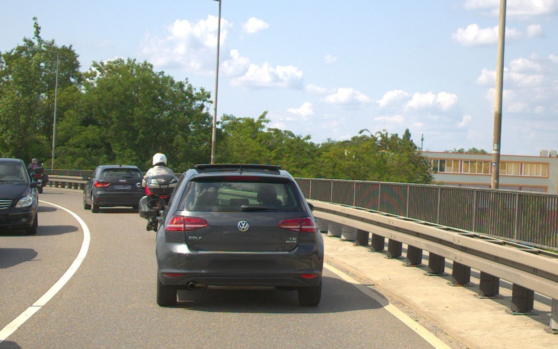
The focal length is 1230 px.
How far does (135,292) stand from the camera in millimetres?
14484

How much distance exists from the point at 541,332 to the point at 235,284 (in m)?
2.89

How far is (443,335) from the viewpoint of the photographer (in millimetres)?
11069

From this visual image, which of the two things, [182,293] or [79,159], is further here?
[79,159]

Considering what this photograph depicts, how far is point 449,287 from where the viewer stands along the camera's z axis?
1447cm

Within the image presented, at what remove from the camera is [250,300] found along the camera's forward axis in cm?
1192

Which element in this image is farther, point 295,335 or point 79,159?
point 79,159

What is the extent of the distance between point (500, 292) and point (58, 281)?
5843 millimetres

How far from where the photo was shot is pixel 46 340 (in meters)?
10.7

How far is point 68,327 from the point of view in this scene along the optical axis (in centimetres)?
1161

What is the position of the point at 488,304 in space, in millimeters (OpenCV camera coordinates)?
(2169, 1337, 12717)

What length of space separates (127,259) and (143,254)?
0.88 meters

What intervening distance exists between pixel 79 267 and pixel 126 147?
63006 millimetres

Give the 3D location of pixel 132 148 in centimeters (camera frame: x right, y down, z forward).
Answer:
(-950, -170, 8004)

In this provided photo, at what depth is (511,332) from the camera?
10733 millimetres

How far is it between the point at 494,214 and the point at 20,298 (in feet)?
37.5

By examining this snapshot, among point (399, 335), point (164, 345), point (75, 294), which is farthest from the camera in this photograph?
point (75, 294)

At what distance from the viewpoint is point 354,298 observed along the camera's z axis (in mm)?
14075

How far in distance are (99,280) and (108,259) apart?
3222 millimetres

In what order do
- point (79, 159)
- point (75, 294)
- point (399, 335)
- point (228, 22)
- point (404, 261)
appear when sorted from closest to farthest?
point (399, 335)
point (75, 294)
point (404, 261)
point (228, 22)
point (79, 159)

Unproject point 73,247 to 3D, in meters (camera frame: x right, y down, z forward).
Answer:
(-3.63, 1.28, 21.91)

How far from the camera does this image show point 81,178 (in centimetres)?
6452

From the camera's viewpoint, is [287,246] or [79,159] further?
[79,159]
